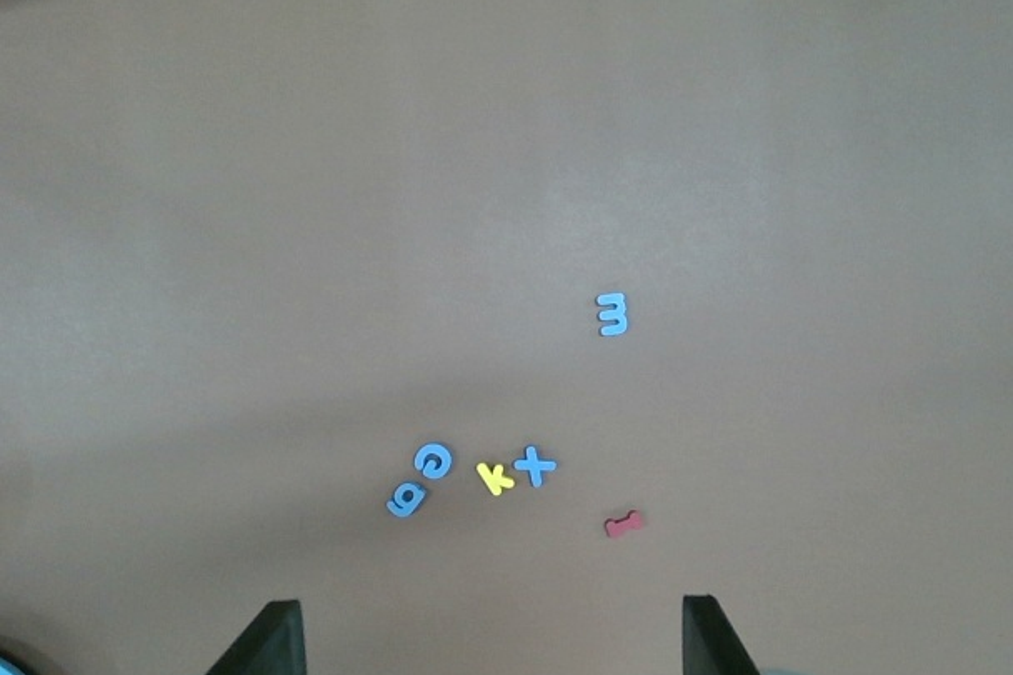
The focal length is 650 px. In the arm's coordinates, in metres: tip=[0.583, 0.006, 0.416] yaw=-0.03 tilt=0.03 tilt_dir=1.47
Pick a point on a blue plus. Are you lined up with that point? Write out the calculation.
Blue plus: pixel (535, 465)
Where the gripper would land: (519, 396)
Offset right in the image ≈ 0.014 m
Offset up in the image ≈ -0.063 m
Image right, in the arm's axes = (cos(yaw), sin(yaw)) = (cos(-0.03), sin(-0.03)) = (1.000, -0.030)
Image up, in the arm's axes = (-sin(yaw), cos(yaw)) = (0.030, 1.000)
Move = offset right × image right + offset up × image up = 0.014 × (1.000, -0.030) + (-0.063) × (0.030, 1.000) = (0.012, -0.063) m
Target = tip + move = (0.583, 0.006) + (0.012, -0.063) = (0.595, -0.057) m
Length of the move = √(0.012² + (-0.063)²) = 0.064 m
Lined up (within 0.02 m)? 0.064 ≥ 0.02, so no
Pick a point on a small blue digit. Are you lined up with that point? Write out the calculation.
Small blue digit: pixel (612, 315)
Where the gripper would land: (519, 396)
Offset right in the image ≈ 0.084 m
Offset up in the image ≈ 0.072 m
Image right, in the arm's axes = (cos(yaw), sin(yaw)) = (cos(-0.03), sin(-0.03)) = (1.000, -0.030)
Image up, in the arm's axes = (-sin(yaw), cos(yaw)) = (0.030, 1.000)
Move = offset right × image right + offset up × image up = 0.084 × (1.000, -0.030) + 0.072 × (0.030, 1.000) = (0.086, 0.069) m
Target = tip + move = (0.583, 0.006) + (0.086, 0.069) = (0.669, 0.075) m
Length of the move = √(0.086² + 0.069²) = 0.110 m
Lined up (within 0.02 m)? 0.110 ≥ 0.02, so no
